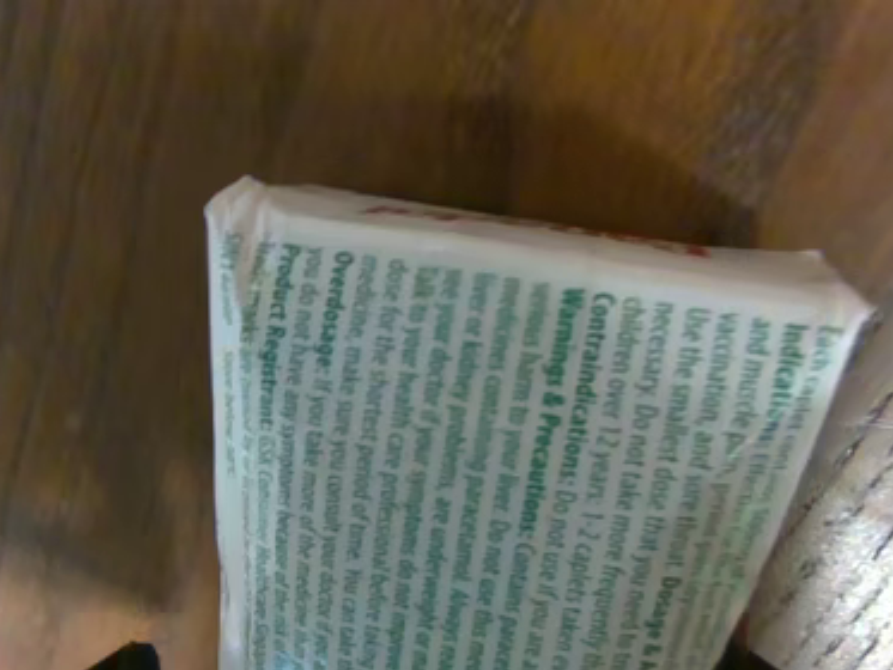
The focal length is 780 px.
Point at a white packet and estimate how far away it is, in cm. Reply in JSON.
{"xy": [525, 396], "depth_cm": 7.0}
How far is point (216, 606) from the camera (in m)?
0.108
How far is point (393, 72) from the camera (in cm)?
7.8
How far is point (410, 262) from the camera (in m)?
0.068
